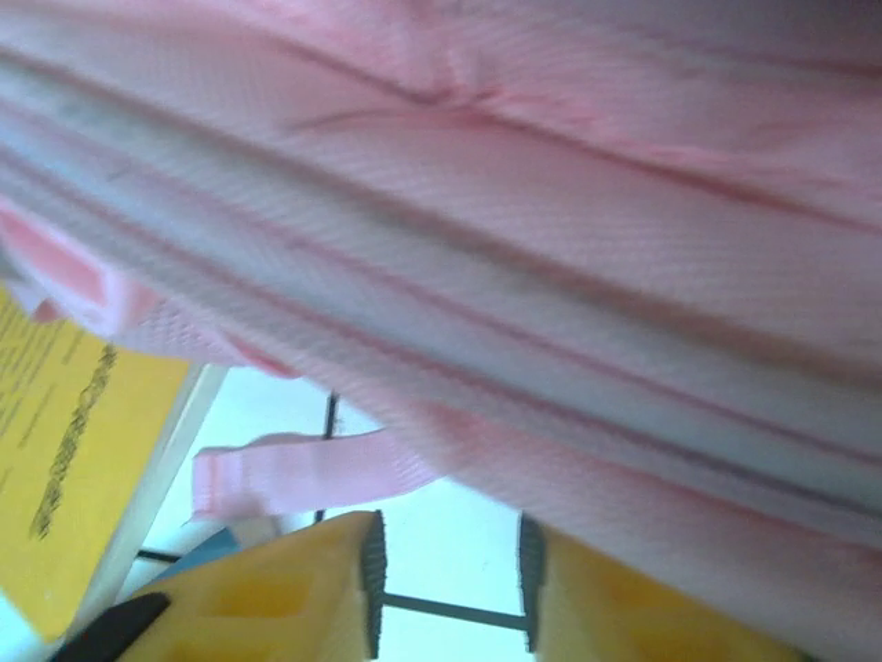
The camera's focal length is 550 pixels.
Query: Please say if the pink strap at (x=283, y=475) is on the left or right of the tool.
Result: Measured against the claw, the pink strap at (x=283, y=475) lies left.
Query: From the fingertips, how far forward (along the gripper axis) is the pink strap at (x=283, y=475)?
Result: Only counting the approach direction, the pink strap at (x=283, y=475) is forward of the fingertip plane by 9.1 cm.
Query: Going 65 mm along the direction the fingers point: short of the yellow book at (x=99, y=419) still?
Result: yes
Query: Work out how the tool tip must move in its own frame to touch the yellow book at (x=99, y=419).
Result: Measured from the fingertips in the tool frame, the yellow book at (x=99, y=419) lies 14.5 cm to the left, 5.9 cm down and 11.8 cm forward.
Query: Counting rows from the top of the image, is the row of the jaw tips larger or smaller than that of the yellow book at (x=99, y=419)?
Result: The row number is larger for the jaw tips.
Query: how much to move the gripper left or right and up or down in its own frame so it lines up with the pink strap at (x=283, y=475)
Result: To center the pink strap at (x=283, y=475) on the tool axis, the gripper moves 6.1 cm to the left and 6.5 cm down.
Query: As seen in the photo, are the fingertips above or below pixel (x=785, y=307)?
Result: In the photo, the fingertips are below pixel (x=785, y=307).
